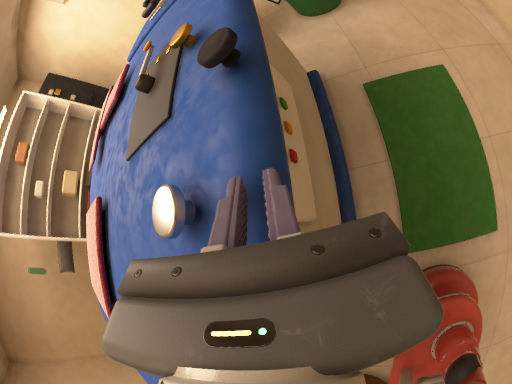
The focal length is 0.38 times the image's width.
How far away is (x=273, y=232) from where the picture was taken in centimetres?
8.8

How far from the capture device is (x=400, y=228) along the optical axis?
29.49 inches

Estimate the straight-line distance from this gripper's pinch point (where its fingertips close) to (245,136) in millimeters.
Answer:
55

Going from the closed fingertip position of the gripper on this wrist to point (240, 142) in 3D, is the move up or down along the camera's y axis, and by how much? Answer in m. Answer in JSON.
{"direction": "up", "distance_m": 0.040}

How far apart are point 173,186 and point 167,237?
50 mm

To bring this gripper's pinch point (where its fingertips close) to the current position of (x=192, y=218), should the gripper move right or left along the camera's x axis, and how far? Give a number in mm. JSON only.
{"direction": "left", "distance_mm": 66}

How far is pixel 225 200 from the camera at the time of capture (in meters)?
0.121

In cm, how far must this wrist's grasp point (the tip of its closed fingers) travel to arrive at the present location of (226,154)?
5.0

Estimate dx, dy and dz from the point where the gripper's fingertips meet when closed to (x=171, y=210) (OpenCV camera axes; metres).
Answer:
(-0.076, 0.024, 0.012)

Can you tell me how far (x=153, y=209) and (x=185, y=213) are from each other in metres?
0.050

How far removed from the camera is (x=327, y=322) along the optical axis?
37 millimetres

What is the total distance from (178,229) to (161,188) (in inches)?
1.86

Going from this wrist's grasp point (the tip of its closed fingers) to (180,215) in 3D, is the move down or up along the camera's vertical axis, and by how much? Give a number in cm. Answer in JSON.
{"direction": "down", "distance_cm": 2.8}

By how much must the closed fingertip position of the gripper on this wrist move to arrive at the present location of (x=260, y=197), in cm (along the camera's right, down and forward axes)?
(0.5, 1.2, 1.7)

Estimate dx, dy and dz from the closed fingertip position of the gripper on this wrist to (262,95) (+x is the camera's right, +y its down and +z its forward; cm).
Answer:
(0.8, -10.1, 4.4)

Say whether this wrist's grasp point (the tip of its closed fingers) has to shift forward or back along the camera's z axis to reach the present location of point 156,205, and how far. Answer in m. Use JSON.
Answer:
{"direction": "forward", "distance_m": 0.034}

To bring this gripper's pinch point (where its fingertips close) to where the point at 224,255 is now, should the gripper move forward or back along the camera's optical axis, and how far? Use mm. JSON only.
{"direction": "back", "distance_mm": 87}

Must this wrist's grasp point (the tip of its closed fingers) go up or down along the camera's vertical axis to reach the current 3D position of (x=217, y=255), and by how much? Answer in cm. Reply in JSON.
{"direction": "down", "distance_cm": 3.0}

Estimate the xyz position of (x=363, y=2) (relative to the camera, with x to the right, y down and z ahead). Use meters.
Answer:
(0.859, -1.515, 0.831)

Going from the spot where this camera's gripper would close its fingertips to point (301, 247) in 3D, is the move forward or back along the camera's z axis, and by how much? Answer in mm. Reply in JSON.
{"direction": "back", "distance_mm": 93}
